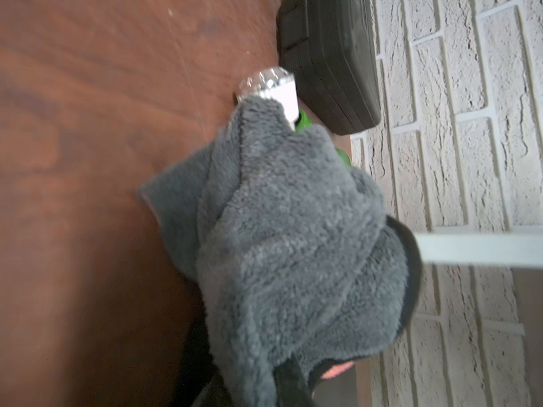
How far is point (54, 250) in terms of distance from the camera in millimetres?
66

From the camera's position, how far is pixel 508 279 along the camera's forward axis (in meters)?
0.35

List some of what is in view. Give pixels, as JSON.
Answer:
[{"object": "bookshelf", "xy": [508, 249]}, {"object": "cloth", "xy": [297, 247]}]

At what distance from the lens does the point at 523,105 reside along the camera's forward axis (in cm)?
33.0

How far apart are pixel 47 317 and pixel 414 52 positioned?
1.668 feet

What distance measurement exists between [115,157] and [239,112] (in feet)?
0.16

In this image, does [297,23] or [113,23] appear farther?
[297,23]

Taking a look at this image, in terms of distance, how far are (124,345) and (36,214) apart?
50 mm

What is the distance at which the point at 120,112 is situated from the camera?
86 millimetres

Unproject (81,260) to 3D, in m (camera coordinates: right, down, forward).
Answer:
(-0.062, 0.017, 0.071)

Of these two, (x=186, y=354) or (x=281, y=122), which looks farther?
(x=186, y=354)

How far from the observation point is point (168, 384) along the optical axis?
0.303 ft

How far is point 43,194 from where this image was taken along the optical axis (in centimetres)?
6.5

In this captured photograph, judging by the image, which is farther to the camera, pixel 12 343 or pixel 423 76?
pixel 423 76

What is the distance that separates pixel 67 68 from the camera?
0.07 metres

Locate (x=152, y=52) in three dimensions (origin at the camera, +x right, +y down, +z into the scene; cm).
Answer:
(-5.3, -6.3, 9.9)

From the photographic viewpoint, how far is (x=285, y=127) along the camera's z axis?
0.256 ft

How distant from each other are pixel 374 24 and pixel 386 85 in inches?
4.03
